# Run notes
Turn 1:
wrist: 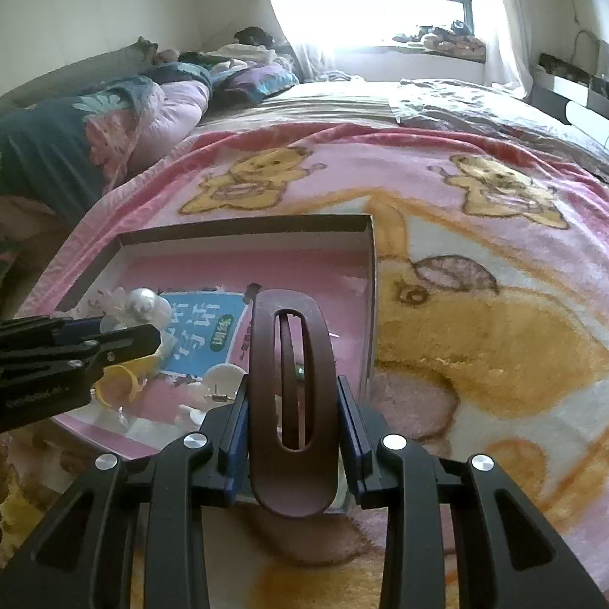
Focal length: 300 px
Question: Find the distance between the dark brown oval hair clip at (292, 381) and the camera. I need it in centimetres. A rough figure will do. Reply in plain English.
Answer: Approximately 11 cm.

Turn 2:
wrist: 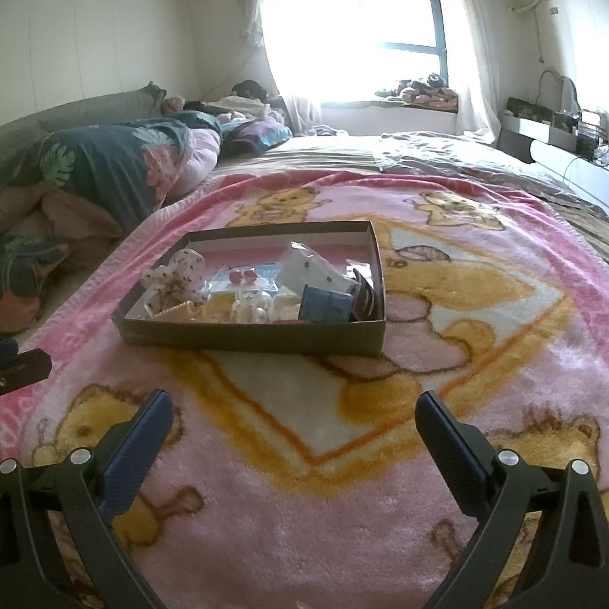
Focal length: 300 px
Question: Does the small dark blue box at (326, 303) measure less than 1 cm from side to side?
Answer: nope

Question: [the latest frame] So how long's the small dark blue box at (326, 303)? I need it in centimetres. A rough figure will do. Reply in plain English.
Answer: Approximately 4 cm.

